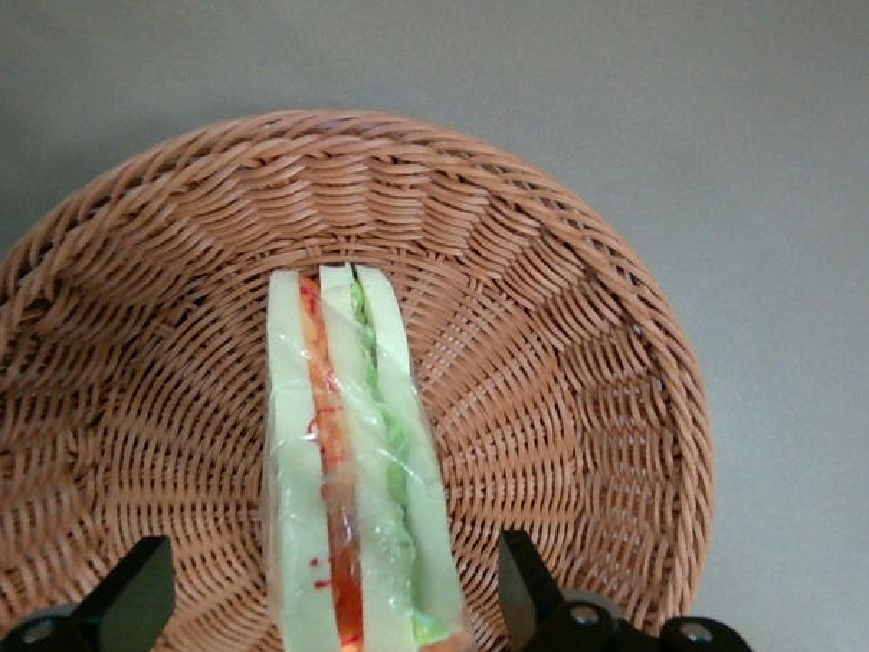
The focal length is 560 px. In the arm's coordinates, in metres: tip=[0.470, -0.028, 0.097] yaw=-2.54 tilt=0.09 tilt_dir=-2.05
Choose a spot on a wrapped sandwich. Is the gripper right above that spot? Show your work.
Wrapped sandwich: at (354, 491)
Where the gripper would land: (371, 531)
Gap right in the picture ≈ -0.005 m
Gap up in the picture ≈ 0.016 m
Picture right, in the arm's axes = (cos(yaw), sin(yaw)) = (cos(-2.54), sin(-2.54)) = (-0.824, -0.566)
Picture up, in the arm's axes = (-sin(yaw), cos(yaw)) = (0.566, -0.824)
Move = gap right * picture right + gap up * picture up = -0.005 * (-0.824, -0.566) + 0.016 * (0.566, -0.824) = (0.013, -0.010) m
Goal = tip + move = (0.470, -0.028) + (0.013, -0.010) = (0.483, -0.038) m
Length of the move = sqrt(0.013^2 + (-0.010)^2) = 0.016 m
Lined up (within 0.02 m)? 0.016 < 0.02, so yes
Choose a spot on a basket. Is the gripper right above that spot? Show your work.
Basket: at (553, 374)
Where the gripper would land: (371, 531)
Gap right in the picture ≈ 0.082 m
Gap up in the picture ≈ 0.031 m
Picture right, in the arm's axes = (cos(yaw), sin(yaw)) = (cos(-2.54), sin(-2.54)) = (-0.824, -0.566)
Picture up, in the arm's axes = (-sin(yaw), cos(yaw)) = (0.566, -0.824)
Move = gap right * picture right + gap up * picture up = 0.082 * (-0.824, -0.566) + 0.031 * (0.566, -0.824) = (-0.050, -0.072) m
Goal = tip + move = (0.470, -0.028) + (-0.050, -0.072) = (0.420, -0.100) m
Length of the move = sqrt((-0.050)^2 + (-0.072)^2) = 0.088 m
Lined up (within 0.02 m)? 0.088 >= 0.02, so no
